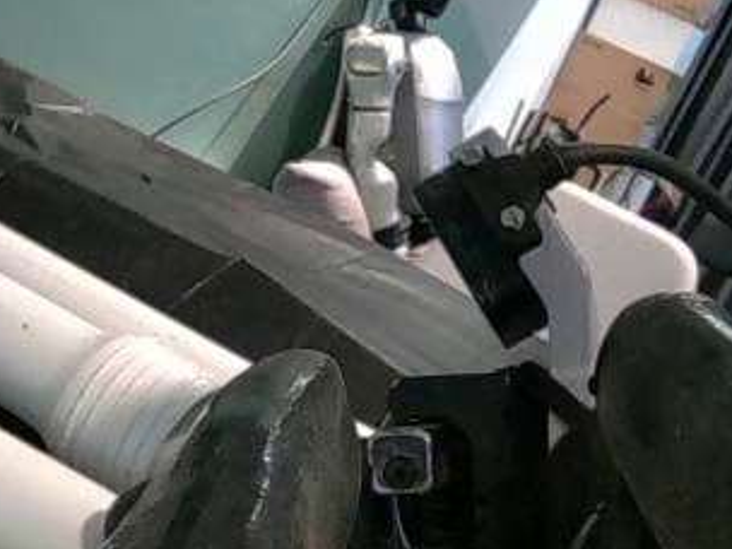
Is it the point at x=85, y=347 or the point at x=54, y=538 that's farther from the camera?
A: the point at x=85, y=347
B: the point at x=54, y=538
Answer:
A
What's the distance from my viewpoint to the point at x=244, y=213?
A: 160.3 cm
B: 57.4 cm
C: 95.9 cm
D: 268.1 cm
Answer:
B
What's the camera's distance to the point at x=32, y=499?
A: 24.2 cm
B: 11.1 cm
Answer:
A
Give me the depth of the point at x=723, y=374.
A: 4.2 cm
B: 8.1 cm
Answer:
B
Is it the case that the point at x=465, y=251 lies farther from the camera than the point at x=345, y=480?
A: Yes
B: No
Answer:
A
